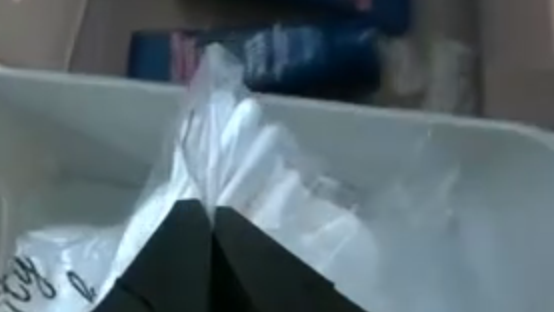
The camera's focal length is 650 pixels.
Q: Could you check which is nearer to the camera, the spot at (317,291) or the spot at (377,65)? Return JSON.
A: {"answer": "spot at (317,291)"}
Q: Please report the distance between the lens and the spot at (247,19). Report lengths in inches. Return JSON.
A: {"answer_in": 11.4}
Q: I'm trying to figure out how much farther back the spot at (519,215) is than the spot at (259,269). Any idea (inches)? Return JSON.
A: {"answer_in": 5.2}
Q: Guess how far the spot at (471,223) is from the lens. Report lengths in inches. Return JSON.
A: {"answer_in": 9.4}
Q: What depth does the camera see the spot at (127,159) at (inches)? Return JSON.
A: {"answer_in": 9.1}
